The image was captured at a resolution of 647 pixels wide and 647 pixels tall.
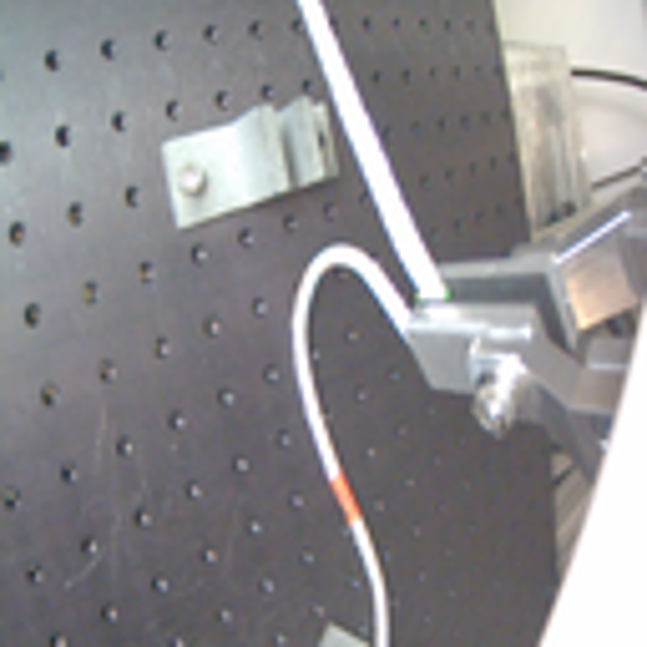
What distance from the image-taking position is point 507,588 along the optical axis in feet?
1.22

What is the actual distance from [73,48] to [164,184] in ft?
0.20

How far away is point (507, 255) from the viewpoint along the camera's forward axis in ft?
1.19

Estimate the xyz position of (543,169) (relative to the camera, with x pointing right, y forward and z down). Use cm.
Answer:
(30.5, 66.7, -15.6)

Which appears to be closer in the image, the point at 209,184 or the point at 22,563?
the point at 22,563

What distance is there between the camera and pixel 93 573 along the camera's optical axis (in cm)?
20.0

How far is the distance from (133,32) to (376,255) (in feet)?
0.50

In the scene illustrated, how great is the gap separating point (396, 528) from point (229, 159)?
18.2 cm

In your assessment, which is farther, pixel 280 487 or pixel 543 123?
pixel 543 123

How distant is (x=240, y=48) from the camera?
0.24 meters

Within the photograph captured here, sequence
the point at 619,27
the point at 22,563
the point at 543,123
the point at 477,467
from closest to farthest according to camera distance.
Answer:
the point at 22,563 < the point at 477,467 < the point at 543,123 < the point at 619,27

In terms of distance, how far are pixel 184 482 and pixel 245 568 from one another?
46 mm

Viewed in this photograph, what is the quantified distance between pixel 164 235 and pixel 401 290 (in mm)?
140

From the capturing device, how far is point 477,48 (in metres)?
0.35

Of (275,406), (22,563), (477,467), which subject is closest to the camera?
(22,563)

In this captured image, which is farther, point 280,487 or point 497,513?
point 497,513

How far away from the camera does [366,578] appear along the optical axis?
287 millimetres

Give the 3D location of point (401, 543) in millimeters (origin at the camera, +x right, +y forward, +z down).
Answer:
(49, 303, 99)

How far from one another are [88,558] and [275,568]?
0.09 m

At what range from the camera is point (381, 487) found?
0.960ft

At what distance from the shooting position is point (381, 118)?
0.29m

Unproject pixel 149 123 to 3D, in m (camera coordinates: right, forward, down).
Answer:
(-0.073, 0.214, -0.064)

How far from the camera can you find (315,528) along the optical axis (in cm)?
26.6
